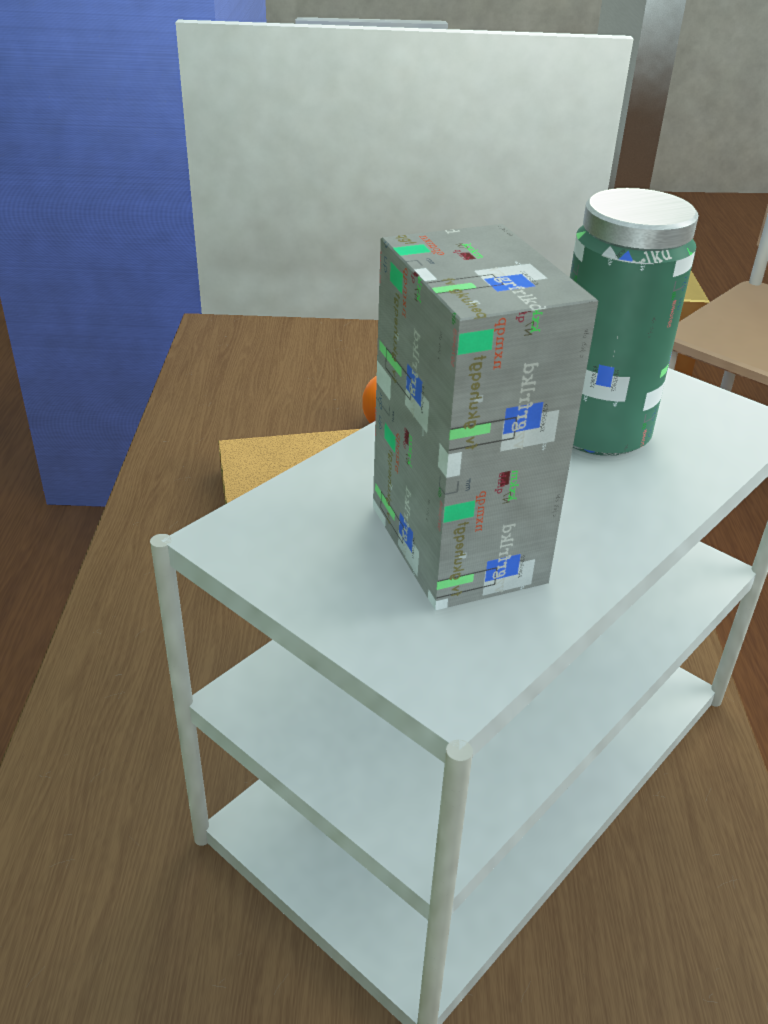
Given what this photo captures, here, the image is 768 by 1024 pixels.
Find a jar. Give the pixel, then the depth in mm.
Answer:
(634,310), 561 mm

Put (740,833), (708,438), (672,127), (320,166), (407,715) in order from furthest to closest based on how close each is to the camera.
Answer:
(672,127)
(320,166)
(740,833)
(708,438)
(407,715)

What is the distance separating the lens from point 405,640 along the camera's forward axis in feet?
1.60

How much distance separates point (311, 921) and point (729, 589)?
1.265 ft

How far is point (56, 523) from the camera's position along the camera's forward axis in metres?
2.22

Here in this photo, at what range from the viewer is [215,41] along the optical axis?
4.443 ft

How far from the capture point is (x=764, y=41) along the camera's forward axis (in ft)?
12.55

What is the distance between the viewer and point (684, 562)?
0.76 metres

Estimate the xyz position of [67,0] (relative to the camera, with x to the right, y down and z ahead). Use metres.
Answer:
(-0.532, -0.859, 1.631)

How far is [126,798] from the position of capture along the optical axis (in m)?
0.74

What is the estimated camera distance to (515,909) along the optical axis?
66.3 centimetres

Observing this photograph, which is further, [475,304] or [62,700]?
[62,700]

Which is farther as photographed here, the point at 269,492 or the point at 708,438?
the point at 708,438

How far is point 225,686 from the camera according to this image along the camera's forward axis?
0.64m

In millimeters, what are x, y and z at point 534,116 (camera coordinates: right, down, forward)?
(218, -573, 1408)

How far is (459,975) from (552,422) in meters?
0.38

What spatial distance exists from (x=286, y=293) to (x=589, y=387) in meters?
1.06

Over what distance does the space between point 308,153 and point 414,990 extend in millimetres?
1185
